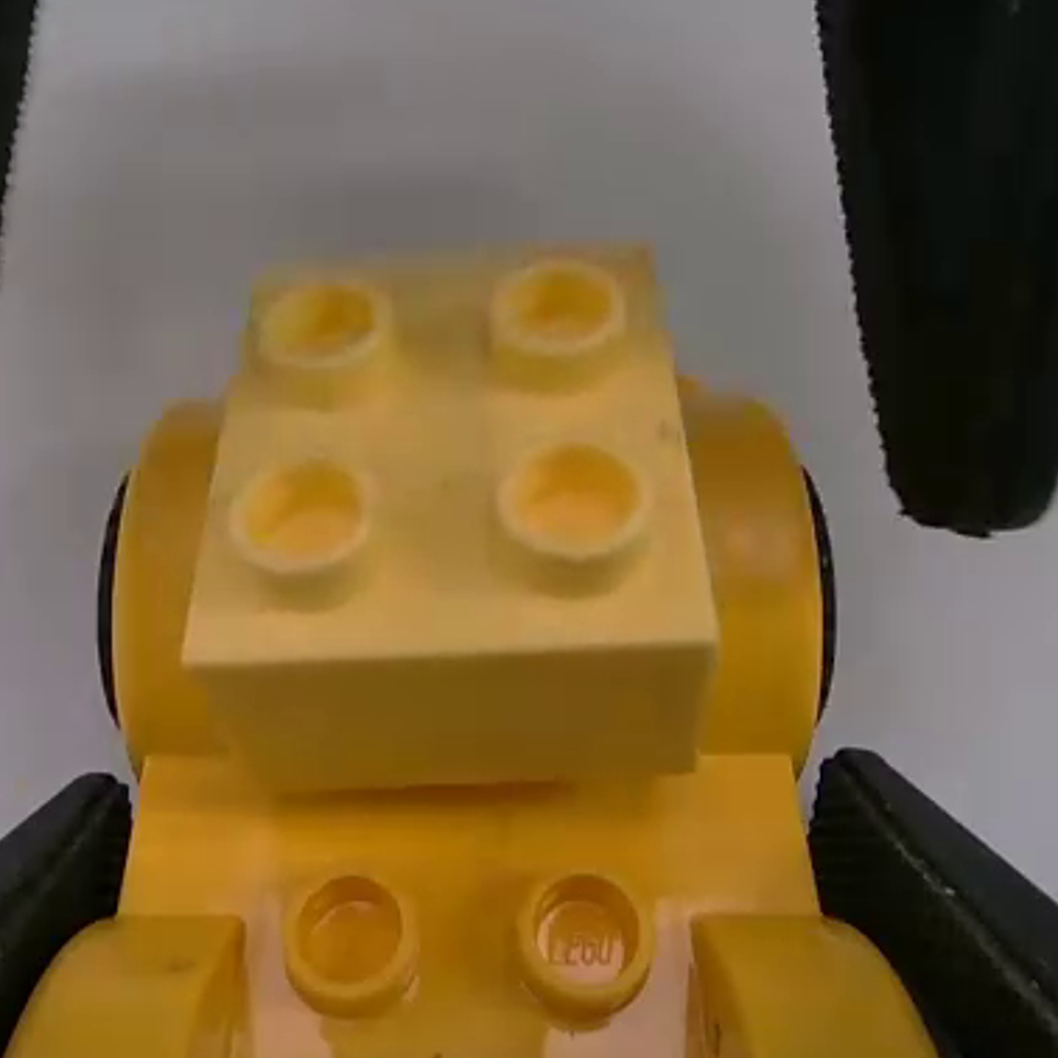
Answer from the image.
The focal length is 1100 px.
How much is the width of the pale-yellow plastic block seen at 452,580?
0.031 m
